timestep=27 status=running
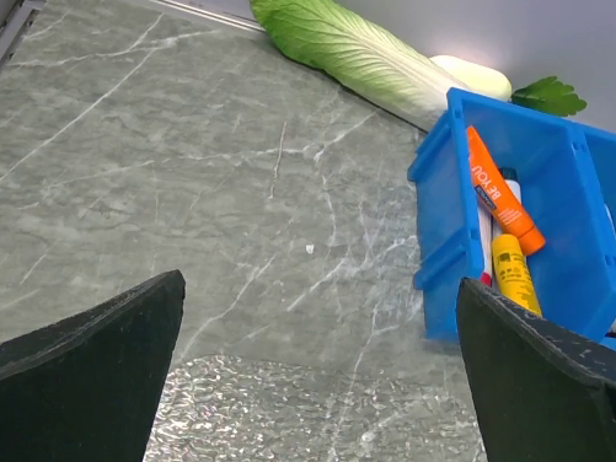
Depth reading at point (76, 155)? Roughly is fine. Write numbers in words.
four hundred sixty-three millimetres

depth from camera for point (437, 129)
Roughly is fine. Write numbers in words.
four hundred ninety-three millimetres

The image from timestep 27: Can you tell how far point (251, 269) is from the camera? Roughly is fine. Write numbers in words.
four hundred fifty-three millimetres

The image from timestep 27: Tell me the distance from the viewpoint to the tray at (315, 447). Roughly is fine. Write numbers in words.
three hundred ninety-two millimetres

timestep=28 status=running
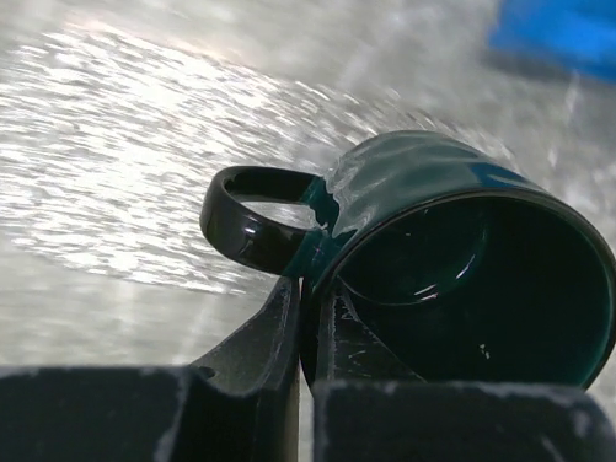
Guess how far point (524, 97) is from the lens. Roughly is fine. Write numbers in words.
two hundred fifty-six millimetres

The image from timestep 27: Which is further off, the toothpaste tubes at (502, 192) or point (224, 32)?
point (224, 32)

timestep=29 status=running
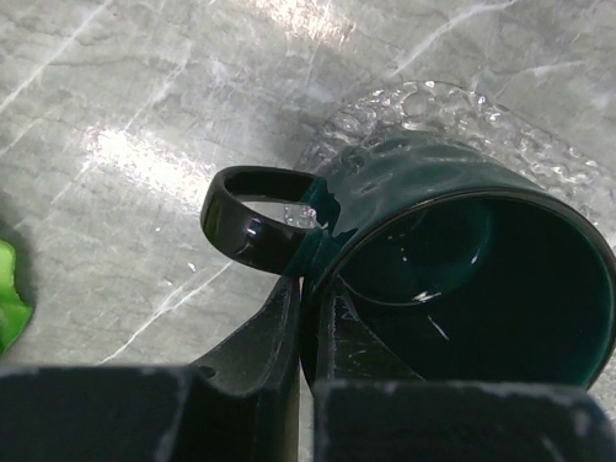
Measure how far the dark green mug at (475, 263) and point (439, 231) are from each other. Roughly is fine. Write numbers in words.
twenty millimetres

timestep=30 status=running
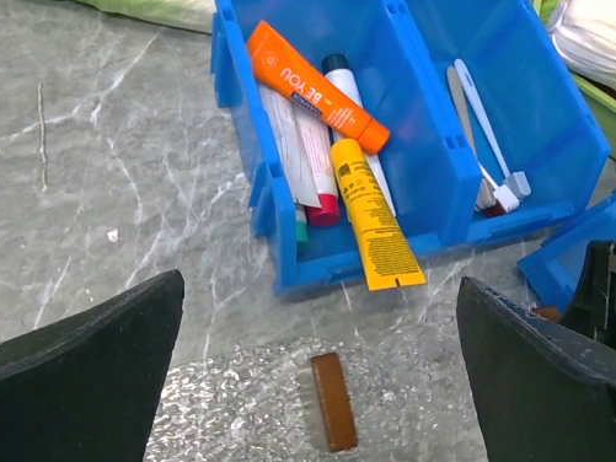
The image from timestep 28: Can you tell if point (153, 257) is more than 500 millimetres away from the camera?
no

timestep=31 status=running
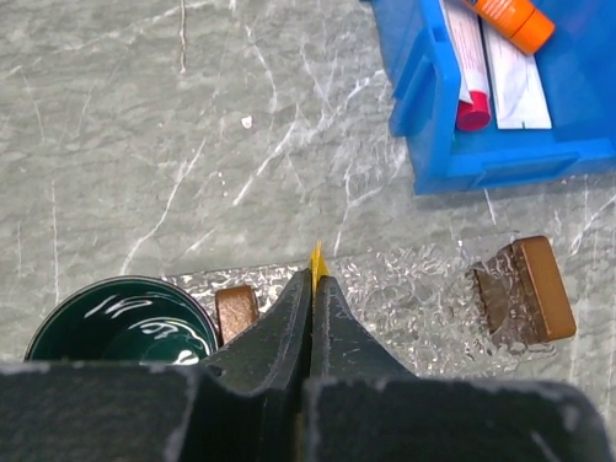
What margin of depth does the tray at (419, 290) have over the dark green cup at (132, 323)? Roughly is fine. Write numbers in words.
forty-five millimetres

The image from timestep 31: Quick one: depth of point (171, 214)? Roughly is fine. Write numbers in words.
three hundred forty-seven millimetres

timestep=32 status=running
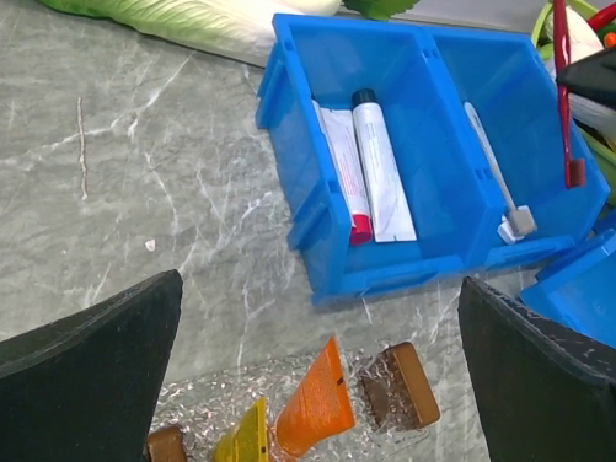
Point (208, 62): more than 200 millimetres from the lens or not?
yes

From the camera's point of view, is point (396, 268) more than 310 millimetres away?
yes

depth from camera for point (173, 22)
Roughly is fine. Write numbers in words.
four hundred sixty-seven millimetres

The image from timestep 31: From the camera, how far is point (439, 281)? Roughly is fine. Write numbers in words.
three hundred forty-three millimetres

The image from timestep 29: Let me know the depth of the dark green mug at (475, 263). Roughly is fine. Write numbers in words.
one hundred ninety-six millimetres

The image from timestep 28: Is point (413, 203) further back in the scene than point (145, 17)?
no

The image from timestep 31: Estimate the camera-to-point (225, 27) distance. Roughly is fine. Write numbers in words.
four hundred one millimetres

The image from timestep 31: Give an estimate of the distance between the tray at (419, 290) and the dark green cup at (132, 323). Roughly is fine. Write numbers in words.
one hundred ninety-one millimetres

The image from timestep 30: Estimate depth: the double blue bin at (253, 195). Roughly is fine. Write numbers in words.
three hundred sixty-eight millimetres

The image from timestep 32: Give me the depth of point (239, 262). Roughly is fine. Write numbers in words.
four hundred twenty-nine millimetres

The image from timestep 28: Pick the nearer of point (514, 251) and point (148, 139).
point (514, 251)

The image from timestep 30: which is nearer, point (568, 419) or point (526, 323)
point (568, 419)

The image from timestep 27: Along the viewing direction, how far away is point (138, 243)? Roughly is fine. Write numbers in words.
four hundred thirty-seven millimetres

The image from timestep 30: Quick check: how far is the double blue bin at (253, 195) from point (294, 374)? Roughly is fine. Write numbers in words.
one hundred forty-six millimetres

